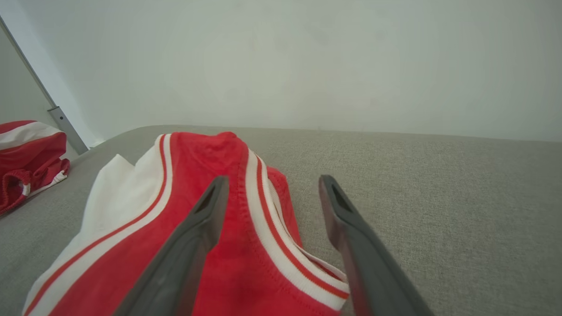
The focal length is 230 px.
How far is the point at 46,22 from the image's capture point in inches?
27.86

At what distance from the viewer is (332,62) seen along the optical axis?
44.6 centimetres

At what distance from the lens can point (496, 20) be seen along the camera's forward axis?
32.2 centimetres

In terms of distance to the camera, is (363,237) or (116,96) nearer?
(363,237)

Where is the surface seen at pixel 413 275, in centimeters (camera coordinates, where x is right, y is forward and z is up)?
(9.2, 15.6, -8.1)

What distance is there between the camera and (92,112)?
859 mm

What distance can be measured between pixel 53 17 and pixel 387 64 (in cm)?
100.3

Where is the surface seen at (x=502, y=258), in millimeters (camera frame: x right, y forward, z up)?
(157, 155, -71)

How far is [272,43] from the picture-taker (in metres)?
0.471

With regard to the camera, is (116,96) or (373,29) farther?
(116,96)

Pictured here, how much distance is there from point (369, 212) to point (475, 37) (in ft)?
1.168

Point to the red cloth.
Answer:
[198, 159]

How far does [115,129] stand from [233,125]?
1.835 ft

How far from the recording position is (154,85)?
66.3cm

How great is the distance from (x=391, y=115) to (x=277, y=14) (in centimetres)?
30.1

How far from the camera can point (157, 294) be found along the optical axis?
0.188 ft

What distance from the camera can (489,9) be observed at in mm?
319

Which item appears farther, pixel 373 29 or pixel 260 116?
pixel 260 116
